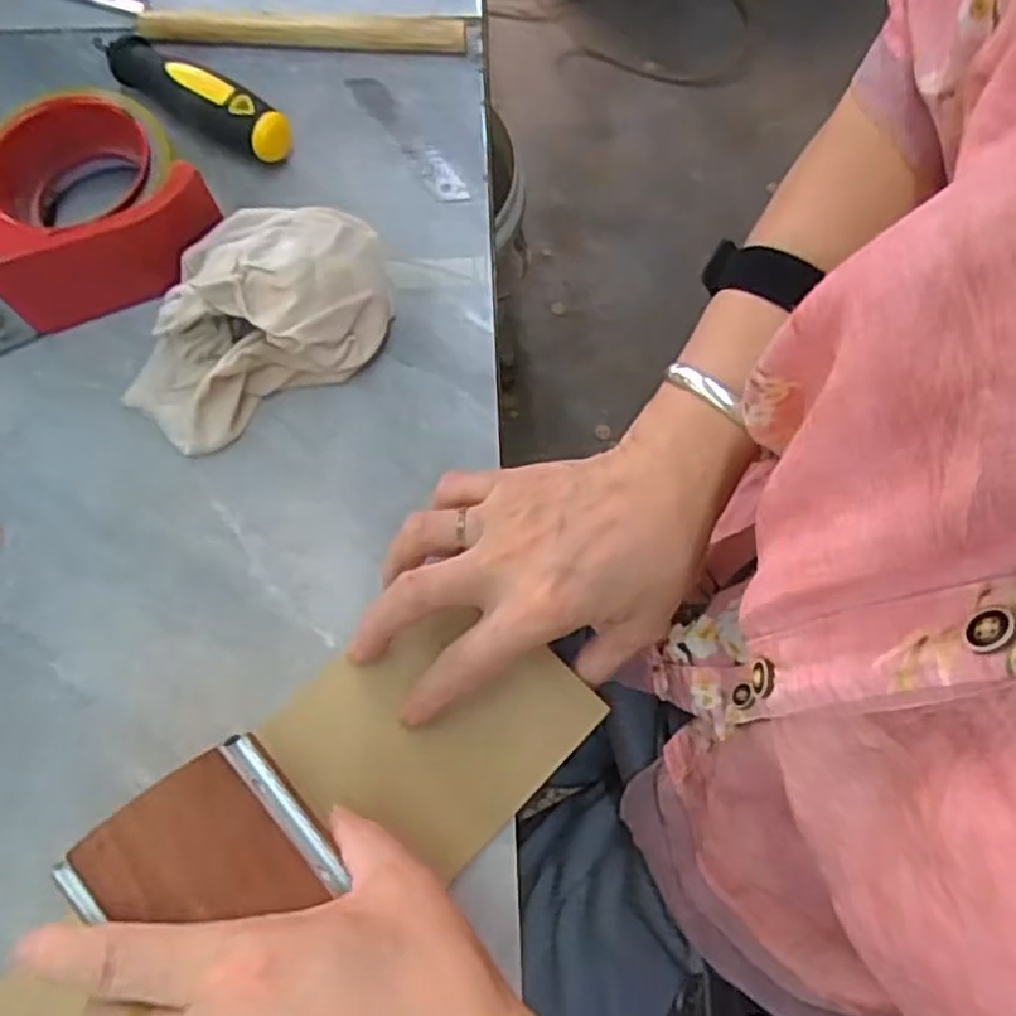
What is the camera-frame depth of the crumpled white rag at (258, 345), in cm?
41.1
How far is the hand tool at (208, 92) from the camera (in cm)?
45.0
